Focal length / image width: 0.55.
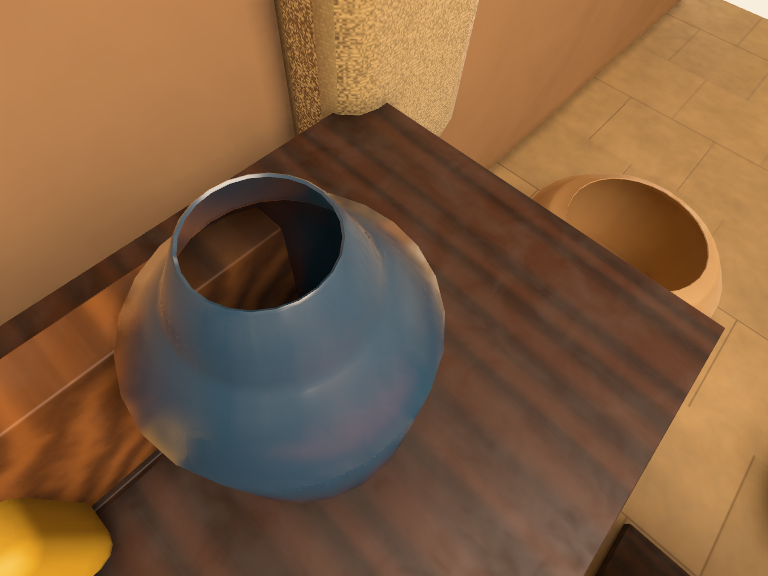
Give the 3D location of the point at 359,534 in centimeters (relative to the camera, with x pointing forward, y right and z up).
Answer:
(36.9, -2.1, -21.1)

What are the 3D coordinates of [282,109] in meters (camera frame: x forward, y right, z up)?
(0.685, -0.161, 0.283)

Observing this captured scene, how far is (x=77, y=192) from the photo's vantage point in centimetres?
52.0

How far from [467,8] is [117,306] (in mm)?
635

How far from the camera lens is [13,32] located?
384 millimetres

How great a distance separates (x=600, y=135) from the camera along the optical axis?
1.859 m

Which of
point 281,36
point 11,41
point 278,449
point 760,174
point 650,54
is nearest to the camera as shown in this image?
point 278,449

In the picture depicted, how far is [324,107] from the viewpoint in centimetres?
62.3

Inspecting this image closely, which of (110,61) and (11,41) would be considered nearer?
(11,41)

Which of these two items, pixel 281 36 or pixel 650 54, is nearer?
pixel 281 36

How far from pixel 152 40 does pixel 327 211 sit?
1.096ft

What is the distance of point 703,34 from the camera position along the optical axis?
7.500 ft

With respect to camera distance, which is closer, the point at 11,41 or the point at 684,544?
the point at 11,41

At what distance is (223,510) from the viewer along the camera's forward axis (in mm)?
372

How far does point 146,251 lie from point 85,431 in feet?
0.841

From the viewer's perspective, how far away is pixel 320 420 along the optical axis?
215 millimetres

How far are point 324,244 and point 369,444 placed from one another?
7.50 inches

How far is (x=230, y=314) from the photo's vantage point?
0.179m

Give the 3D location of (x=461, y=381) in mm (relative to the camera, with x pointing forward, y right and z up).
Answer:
(439, 79, -95)

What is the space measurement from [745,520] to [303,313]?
1.519 meters

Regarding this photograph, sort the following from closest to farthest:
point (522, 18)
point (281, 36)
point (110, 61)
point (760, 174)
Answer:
1. point (110, 61)
2. point (281, 36)
3. point (522, 18)
4. point (760, 174)

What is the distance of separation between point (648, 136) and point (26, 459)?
2.244 meters

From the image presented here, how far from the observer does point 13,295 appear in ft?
1.779
